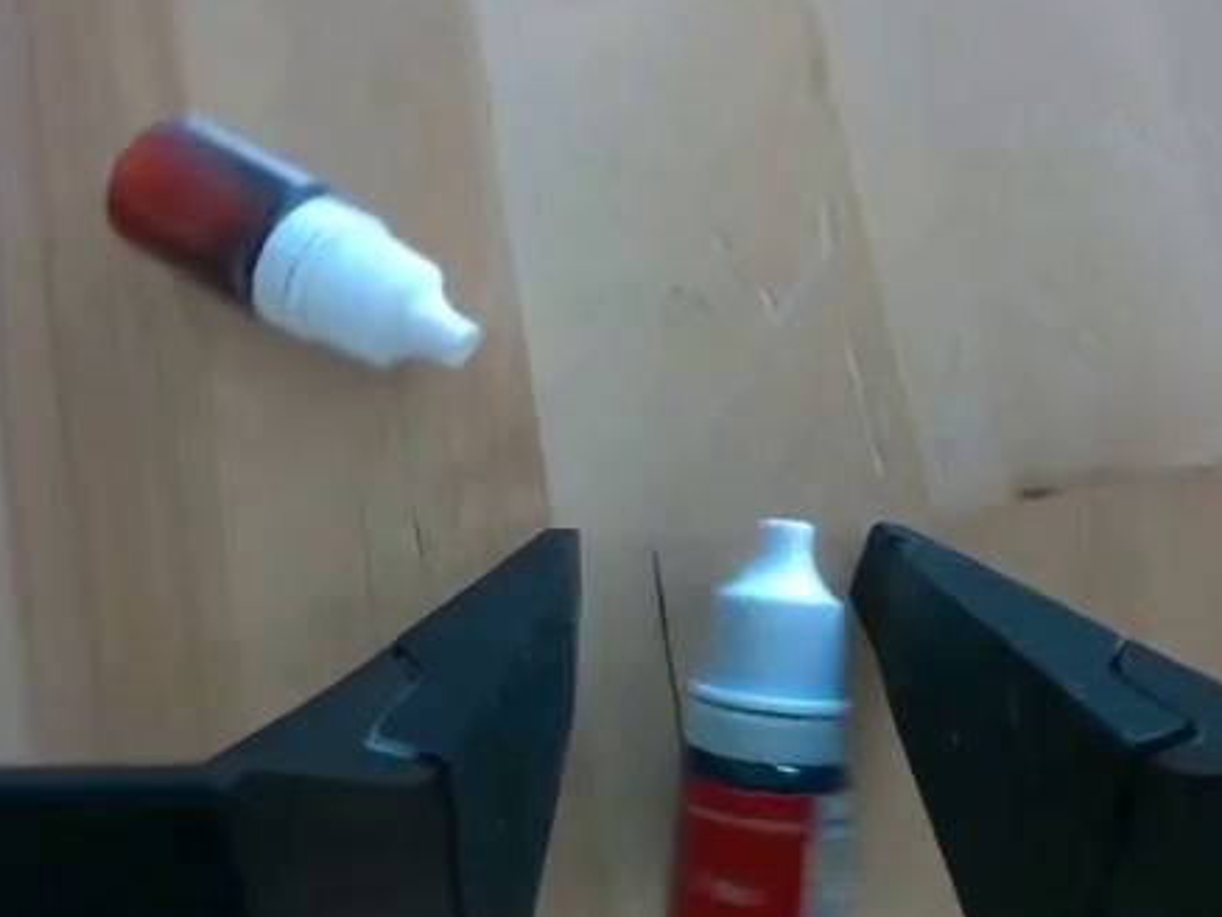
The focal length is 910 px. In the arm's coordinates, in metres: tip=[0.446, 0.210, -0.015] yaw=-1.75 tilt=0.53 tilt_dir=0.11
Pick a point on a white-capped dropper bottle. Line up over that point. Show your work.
White-capped dropper bottle: at (762, 820)
Going straight down, the gripper lands at: (751, 578)
Gap right in the image ≈ 0.003 m
Gap up in the image ≈ -0.020 m
Image right, in the arm's axes = (cos(yaw), sin(yaw)) = (cos(-1.75), sin(-1.75)) = (-0.178, -0.984)
Image up, in the arm's axes = (-sin(yaw), cos(yaw)) = (0.984, -0.178)
Move = gap right · image right + gap up · image up = 0.003 · (-0.178, -0.984) + (-0.020) · (0.984, -0.178) = (-0.020, 0.001) m
New position = tip + move = (0.446, 0.210) + (-0.020, 0.001) = (0.426, 0.211) m
Length of the move = √((-0.020)² + 0.001²) = 0.02002 m
Lined up to begin with (within 0.02 m)? 0.02002 ≥ 0.02, so no
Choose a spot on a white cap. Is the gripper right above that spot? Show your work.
White cap: at (345, 286)
Going straight down, the gripper lands at: (751, 578)
Gap right in the image ≈ -0.040 m
Gap up in the image ≈ 0.030 m
Image right, in the arm's axes = (cos(yaw), sin(yaw)) = (cos(-1.75), sin(-1.75)) = (-0.178, -0.984)
Image up, in the arm's axes = (-sin(yaw), cos(yaw)) = (0.984, -0.178)
Move = gap right · image right + gap up · image up = -0.040 · (-0.178, -0.984) + 0.030 · (0.984, -0.178) = (0.037, 0.034) m
New position = tip + move = (0.446, 0.210) + (0.037, 0.034) = (0.483, 0.244) m
Length of the move = √(0.037² + 0.034²) = 0.050 m
Lined up (within 0.02 m)? 0.050 ≥ 0.02, so no
